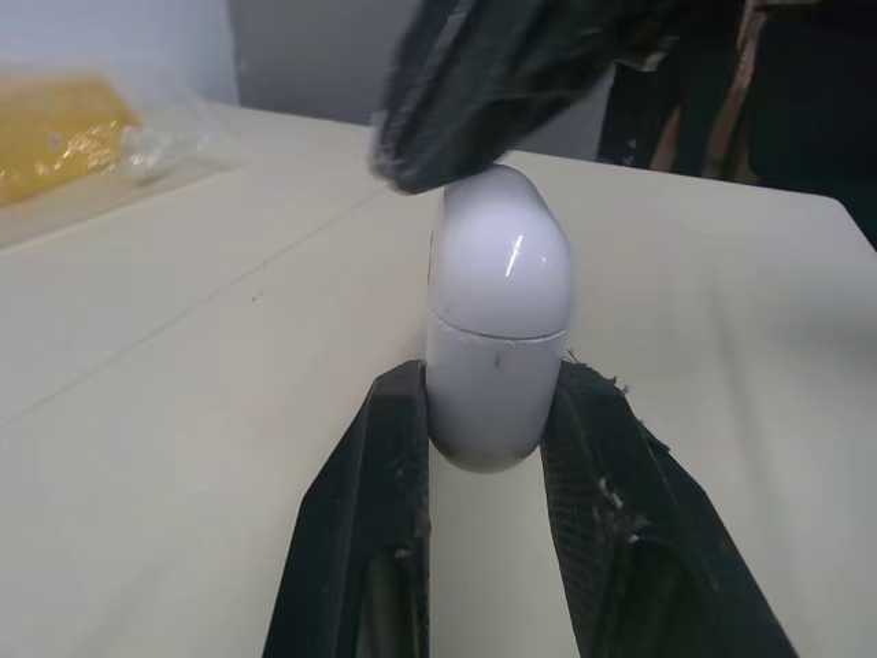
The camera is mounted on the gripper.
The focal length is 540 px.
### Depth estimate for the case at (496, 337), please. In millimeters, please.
Estimated at 70 mm.

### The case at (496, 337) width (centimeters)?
About 2.0 cm, judging by the image.

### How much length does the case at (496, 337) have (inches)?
Probably 1.9 in.

